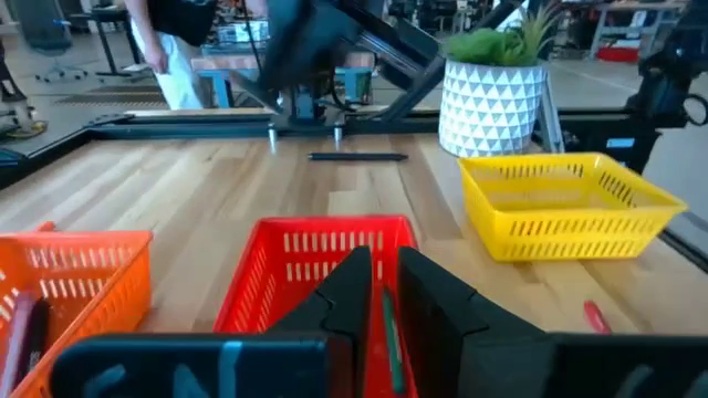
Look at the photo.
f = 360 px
Operator: Guess how far point (663, 60) is from the lens. Reply in plain English.
Robot: Point (663, 60) sits about 0.569 m away.
Operator: Guess how far point (471, 168) is from the lens. Reply in plain English.
Robot: Point (471, 168) sits about 0.364 m away.
Operator: Guess how far point (433, 223) is from the lens. Reply in plain English.
Robot: Point (433, 223) sits about 0.363 m away.
Operator: Guess how far point (35, 93) is from the lens. Reply in plain English.
Robot: Point (35, 93) sits about 4.262 m away.
Operator: Guess how far point (236, 257) is from the lens. Reply in plain English.
Robot: Point (236, 257) sits about 0.321 m away.
Operator: Guess how far point (45, 279) is from the lens. Reply in plain English.
Robot: Point (45, 279) sits about 0.261 m away.
